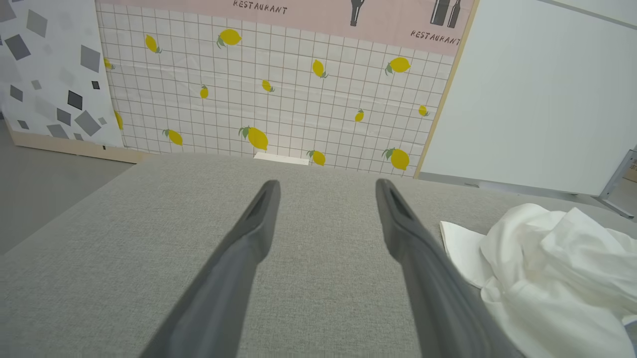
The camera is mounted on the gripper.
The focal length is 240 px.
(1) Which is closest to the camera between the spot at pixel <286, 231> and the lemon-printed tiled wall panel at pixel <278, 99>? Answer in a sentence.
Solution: The nearer to the camera, of the spot at pixel <286, 231> and the lemon-printed tiled wall panel at pixel <278, 99>, is the spot at pixel <286, 231>.
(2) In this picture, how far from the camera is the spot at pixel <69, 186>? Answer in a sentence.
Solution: Seen from the camera, the spot at pixel <69, 186> lies at a depth of 34.5 inches.
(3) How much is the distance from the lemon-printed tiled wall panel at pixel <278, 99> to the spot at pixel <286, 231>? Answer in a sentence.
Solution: The spot at pixel <286, 231> lies at a distance from the lemon-printed tiled wall panel at pixel <278, 99> of about 27.6 inches.
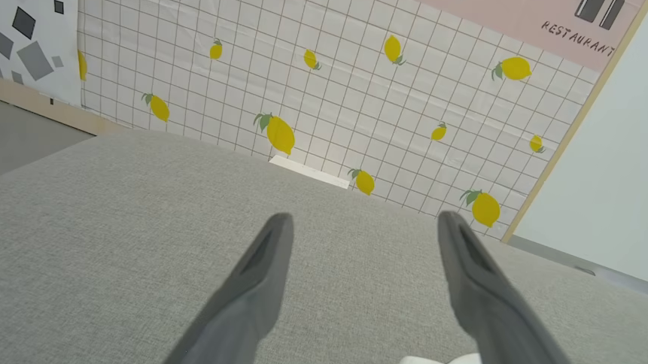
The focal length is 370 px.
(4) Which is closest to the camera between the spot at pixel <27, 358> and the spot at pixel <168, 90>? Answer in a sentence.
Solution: The nearer to the camera, of the spot at pixel <27, 358> and the spot at pixel <168, 90>, is the spot at pixel <27, 358>.
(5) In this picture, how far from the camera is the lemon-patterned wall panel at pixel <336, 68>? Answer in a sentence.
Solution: Seen from the camera, the lemon-patterned wall panel at pixel <336, 68> lies at a depth of 35.3 inches.
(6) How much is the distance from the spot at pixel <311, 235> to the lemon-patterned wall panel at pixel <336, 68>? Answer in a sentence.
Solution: The lemon-patterned wall panel at pixel <336, 68> lies at a distance from the spot at pixel <311, 235> of about 24.9 inches.
